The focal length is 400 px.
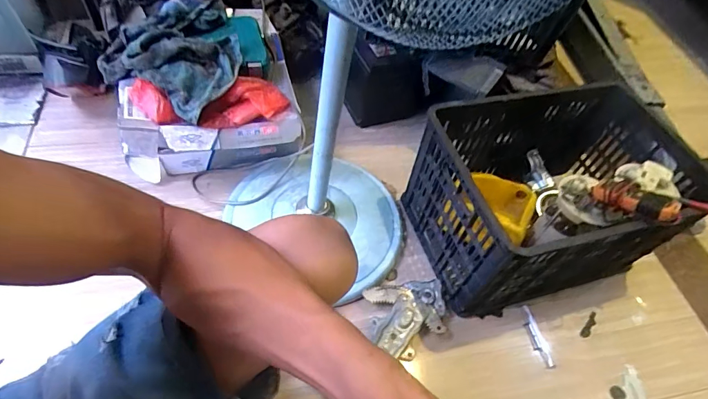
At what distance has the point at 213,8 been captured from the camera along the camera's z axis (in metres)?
0.900

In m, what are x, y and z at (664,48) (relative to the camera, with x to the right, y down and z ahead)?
(1.126, -0.545, 1.507)

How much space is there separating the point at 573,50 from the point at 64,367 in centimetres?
181.1

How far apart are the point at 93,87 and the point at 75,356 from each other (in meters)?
0.787

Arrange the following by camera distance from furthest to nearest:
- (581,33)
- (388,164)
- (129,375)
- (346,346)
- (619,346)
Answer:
1. (581,33)
2. (388,164)
3. (619,346)
4. (129,375)
5. (346,346)

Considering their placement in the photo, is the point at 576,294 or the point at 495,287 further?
the point at 576,294

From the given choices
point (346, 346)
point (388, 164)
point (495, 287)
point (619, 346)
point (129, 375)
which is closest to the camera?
point (346, 346)

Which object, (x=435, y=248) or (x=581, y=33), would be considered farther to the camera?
(x=581, y=33)

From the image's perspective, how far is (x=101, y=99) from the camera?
969mm

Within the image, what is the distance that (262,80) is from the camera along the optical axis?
2.954 feet

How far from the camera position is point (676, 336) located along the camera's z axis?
2.789ft

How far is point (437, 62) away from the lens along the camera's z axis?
3.211ft

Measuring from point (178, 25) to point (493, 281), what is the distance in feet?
2.661

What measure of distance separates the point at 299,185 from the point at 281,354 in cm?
67.1

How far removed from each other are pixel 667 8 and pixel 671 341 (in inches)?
50.10

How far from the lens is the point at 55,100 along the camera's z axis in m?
0.998

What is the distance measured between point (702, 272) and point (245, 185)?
1.082m

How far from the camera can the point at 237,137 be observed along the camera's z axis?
0.873 m

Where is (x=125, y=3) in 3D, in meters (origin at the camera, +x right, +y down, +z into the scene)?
(-0.498, -0.424, 0.893)

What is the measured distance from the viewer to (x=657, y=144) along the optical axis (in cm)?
87.1

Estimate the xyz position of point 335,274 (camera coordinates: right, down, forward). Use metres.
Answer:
(-0.017, 0.068, 0.360)

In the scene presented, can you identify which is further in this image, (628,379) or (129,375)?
(628,379)

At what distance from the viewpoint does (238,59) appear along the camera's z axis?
891 millimetres
